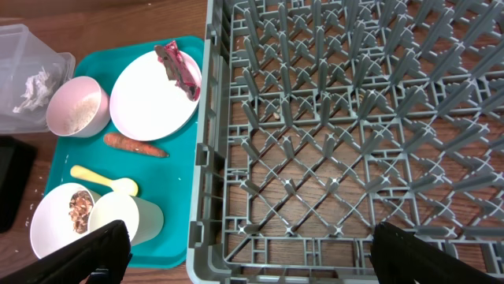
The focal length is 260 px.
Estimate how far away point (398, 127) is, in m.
0.36
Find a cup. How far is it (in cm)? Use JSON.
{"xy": [118, 206], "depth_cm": 34.3}
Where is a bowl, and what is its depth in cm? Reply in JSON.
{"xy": [77, 115], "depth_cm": 49.8}
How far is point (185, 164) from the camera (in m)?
0.43
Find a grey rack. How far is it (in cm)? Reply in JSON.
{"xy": [352, 99], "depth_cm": 39.2}
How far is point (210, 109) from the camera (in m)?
0.36
